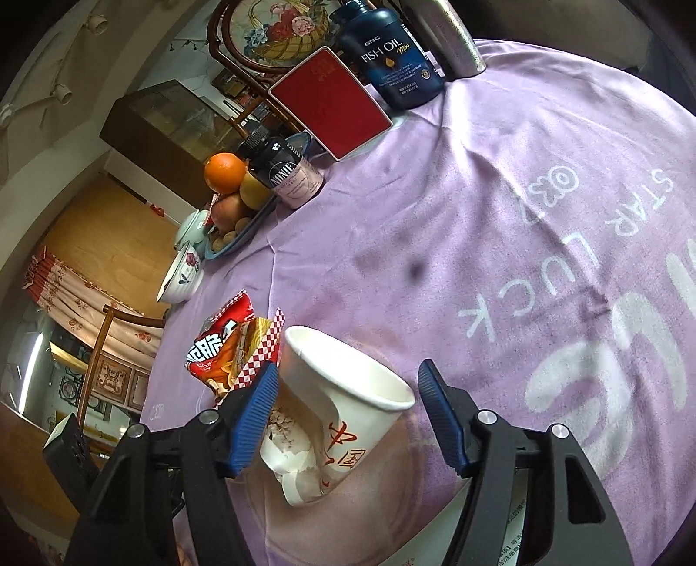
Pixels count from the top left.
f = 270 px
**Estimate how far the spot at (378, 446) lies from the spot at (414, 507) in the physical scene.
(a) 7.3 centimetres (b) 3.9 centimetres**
(b)

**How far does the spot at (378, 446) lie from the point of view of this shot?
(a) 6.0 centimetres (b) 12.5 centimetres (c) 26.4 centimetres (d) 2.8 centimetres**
(b)

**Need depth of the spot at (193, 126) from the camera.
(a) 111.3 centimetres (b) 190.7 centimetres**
(b)

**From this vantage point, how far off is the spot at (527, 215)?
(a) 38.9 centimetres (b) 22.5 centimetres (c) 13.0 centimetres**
(c)

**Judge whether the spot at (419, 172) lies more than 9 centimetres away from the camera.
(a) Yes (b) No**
(a)

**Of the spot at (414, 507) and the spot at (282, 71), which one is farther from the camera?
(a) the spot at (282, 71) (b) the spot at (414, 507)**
(a)

